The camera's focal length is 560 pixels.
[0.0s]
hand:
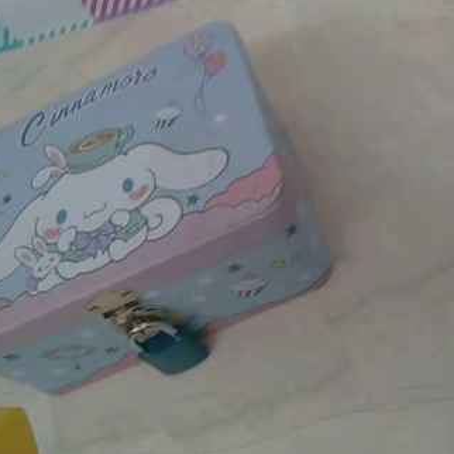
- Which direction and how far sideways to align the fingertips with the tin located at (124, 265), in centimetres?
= 7.3 left
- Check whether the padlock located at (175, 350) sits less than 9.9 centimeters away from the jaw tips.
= No.
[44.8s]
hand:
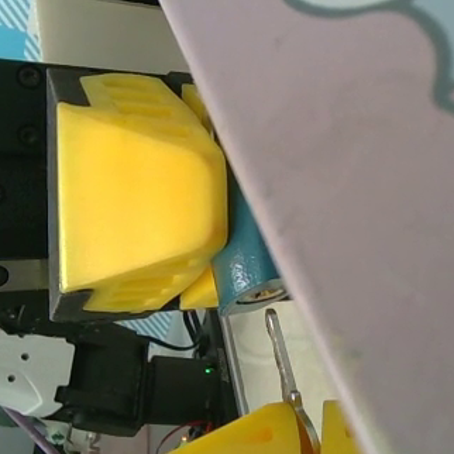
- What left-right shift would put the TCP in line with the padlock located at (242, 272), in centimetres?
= 1.1 left
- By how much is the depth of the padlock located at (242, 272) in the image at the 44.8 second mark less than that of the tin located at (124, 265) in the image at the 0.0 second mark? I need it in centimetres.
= 13.3
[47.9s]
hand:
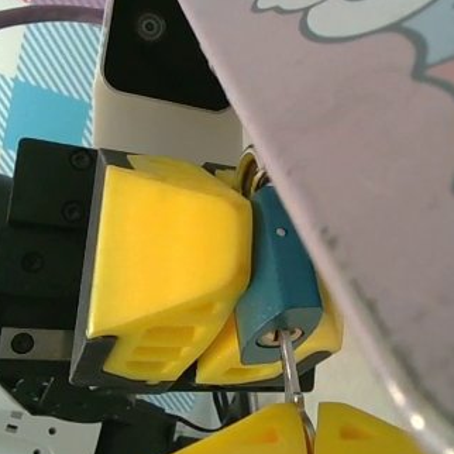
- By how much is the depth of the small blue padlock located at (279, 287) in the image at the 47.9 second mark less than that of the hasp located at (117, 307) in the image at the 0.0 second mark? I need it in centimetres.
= 14.0
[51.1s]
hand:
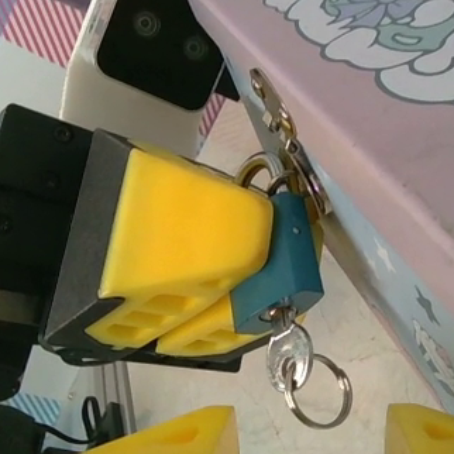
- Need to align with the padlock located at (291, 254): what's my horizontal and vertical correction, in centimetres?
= 0.4 left, 1.6 up
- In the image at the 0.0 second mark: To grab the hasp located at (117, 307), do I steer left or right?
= left
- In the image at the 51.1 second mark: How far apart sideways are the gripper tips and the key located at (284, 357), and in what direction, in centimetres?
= 0.5 left
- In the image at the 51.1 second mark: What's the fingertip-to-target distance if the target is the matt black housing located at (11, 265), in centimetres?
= 11.3
